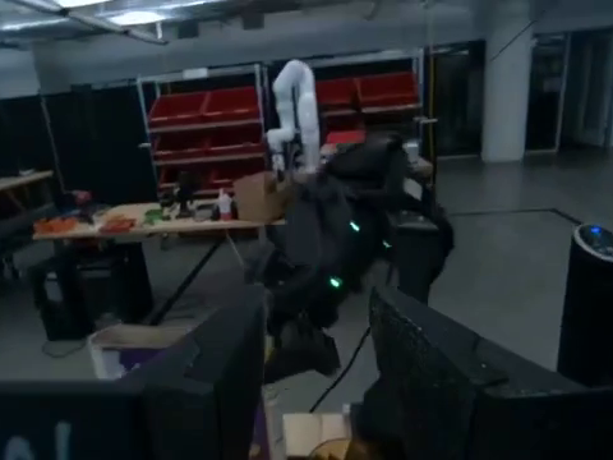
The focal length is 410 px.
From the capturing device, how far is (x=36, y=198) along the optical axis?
3315 mm

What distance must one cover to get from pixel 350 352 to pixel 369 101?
8.620 feet

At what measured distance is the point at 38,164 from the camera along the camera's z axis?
412.2 centimetres

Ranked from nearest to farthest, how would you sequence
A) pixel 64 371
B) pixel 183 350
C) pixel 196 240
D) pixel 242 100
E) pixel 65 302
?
pixel 183 350 < pixel 64 371 < pixel 65 302 < pixel 242 100 < pixel 196 240

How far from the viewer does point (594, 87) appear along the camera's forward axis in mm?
5131

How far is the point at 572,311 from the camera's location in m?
1.122

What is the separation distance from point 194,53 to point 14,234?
2701 millimetres

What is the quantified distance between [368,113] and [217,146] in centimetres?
147.5

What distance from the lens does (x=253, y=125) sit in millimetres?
3802

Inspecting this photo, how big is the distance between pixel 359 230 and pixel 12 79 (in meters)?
5.547

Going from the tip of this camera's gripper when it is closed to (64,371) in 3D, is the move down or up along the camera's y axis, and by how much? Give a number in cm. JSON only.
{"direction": "down", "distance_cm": 81.2}

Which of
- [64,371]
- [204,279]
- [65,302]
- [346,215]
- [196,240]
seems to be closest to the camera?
[346,215]

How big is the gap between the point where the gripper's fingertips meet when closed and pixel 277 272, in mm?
285

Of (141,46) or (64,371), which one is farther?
(141,46)

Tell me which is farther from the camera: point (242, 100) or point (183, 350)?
point (242, 100)

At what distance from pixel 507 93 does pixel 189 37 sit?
12.375ft

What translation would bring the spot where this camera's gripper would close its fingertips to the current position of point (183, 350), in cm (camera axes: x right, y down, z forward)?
(-2.5, 0.0, -4.3)

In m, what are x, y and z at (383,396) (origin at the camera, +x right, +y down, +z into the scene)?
(0.099, 0.215, 0.535)

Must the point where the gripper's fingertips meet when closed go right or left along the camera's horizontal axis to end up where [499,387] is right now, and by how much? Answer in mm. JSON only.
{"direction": "right", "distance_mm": 22}

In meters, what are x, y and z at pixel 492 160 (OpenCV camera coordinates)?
(2.408, -0.904, 5.473)

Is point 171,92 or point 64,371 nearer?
point 64,371

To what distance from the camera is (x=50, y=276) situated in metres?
2.578

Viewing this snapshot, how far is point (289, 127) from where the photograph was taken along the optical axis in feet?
7.696

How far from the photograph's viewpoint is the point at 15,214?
318.3 cm

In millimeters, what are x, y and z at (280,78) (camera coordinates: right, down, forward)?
(-145, -823, 2248)

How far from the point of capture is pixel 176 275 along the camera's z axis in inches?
139.37

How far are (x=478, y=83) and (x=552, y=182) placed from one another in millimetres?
1499
